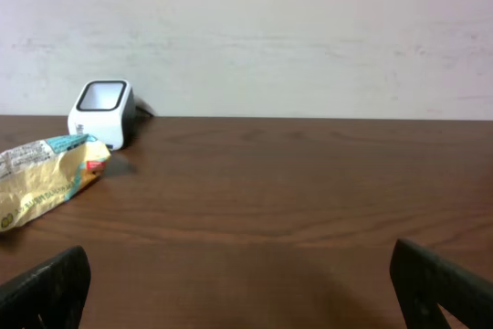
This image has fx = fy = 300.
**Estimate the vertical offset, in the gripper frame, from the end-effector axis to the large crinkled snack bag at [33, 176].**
Down: 0.087 meters

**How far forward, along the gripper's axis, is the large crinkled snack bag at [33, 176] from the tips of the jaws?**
About 0.234 meters

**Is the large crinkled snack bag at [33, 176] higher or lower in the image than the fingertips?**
Higher

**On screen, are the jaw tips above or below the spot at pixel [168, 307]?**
Above

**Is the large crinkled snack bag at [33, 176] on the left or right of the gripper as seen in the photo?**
Left

